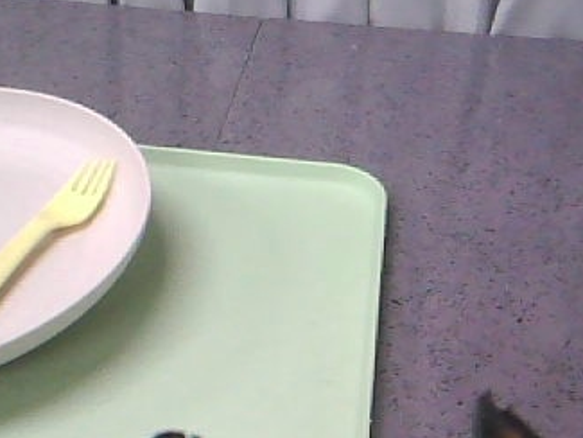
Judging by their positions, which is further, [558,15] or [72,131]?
[558,15]

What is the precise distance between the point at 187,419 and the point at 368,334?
0.097 metres

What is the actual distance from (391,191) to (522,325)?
134 millimetres

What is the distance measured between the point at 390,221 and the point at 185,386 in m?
0.172

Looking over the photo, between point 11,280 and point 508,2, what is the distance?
455 millimetres

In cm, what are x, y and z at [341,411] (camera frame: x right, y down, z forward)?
(2.2, 8.6, 39.2)

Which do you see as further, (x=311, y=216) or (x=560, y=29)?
(x=560, y=29)

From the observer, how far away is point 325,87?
65.1cm

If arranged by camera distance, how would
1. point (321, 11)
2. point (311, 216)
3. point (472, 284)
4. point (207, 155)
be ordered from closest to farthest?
point (472, 284) → point (311, 216) → point (207, 155) → point (321, 11)

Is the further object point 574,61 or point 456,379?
point 574,61

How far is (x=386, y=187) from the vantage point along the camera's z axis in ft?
1.787

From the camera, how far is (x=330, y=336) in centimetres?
43.1

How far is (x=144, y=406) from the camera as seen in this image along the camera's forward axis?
39.4 centimetres

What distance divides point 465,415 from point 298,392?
7.6cm

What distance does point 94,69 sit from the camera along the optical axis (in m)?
0.666

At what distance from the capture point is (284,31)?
2.385 ft

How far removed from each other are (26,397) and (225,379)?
0.088 meters

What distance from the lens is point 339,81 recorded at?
65.9 centimetres

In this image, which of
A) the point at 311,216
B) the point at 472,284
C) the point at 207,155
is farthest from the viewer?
the point at 207,155

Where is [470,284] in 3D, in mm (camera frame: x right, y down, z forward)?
(96, 35, 470)

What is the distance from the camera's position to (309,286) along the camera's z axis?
0.462 meters

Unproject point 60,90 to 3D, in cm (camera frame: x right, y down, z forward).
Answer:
(-16.4, -9.1, 63.7)

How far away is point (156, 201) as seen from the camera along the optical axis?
0.522 meters
